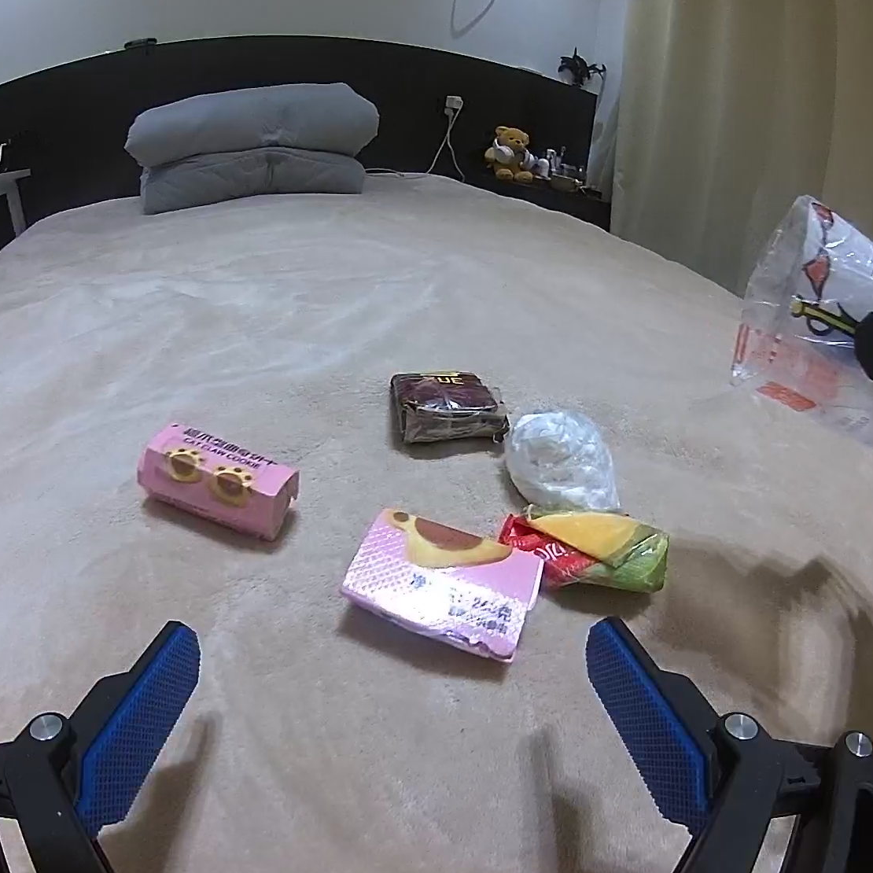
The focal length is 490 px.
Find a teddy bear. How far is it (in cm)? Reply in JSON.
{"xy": [506, 152], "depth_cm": 158.4}
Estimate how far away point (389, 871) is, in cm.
9.9
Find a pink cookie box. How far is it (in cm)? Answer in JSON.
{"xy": [216, 479], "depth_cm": 17.8}
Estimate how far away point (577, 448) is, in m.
0.21
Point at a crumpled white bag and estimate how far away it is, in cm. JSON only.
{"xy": [562, 458], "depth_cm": 20.7}
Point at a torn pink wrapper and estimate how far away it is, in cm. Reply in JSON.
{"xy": [441, 588], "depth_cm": 15.5}
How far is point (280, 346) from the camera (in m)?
0.32
